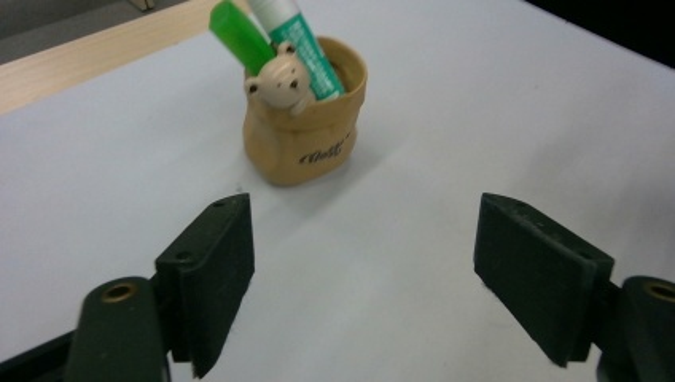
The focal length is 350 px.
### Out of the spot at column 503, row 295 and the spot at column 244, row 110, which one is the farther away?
the spot at column 244, row 110

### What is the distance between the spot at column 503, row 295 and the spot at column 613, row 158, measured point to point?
31 centimeters

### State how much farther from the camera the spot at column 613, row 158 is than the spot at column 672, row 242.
5 centimeters

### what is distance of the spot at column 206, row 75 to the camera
32 centimeters

